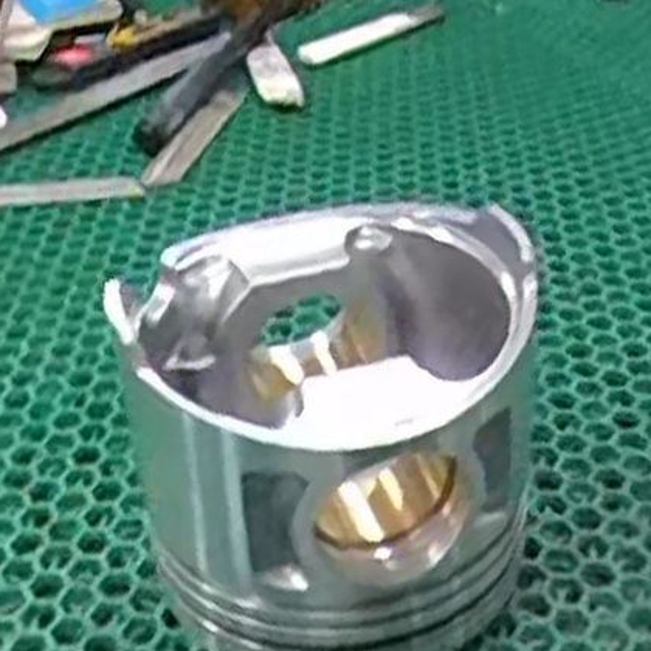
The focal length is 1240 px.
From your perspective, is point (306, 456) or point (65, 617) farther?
point (65, 617)

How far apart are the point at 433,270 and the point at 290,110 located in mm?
278

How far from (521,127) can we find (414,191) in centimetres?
7.7

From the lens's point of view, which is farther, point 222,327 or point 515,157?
point 515,157

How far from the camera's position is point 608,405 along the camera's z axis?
0.432 meters

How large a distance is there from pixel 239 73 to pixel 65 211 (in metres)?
0.146

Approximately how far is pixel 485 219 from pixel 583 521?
10.5 centimetres

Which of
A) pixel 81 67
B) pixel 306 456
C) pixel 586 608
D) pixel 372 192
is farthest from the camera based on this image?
pixel 81 67

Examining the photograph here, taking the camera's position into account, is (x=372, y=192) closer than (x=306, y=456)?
No

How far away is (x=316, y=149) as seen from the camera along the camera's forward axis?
60.5 cm

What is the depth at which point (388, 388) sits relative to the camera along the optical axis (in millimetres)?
313

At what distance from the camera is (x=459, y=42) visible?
2.266 feet

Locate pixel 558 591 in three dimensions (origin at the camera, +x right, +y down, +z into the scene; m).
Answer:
(0.069, 0.079, 0.365)

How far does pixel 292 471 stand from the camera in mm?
298

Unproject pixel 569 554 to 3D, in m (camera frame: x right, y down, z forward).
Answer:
(0.075, 0.070, 0.377)

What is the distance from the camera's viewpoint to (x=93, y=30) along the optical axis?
0.717m

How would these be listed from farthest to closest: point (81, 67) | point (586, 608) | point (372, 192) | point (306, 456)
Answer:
point (81, 67)
point (372, 192)
point (586, 608)
point (306, 456)

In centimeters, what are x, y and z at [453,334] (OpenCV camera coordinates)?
(3.9, 0.3, 37.4)

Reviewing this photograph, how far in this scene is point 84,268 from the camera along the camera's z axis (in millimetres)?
521

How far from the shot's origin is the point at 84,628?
0.366 meters

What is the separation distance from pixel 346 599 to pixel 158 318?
94mm

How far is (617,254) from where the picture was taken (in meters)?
0.515

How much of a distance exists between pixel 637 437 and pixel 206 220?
0.227 meters
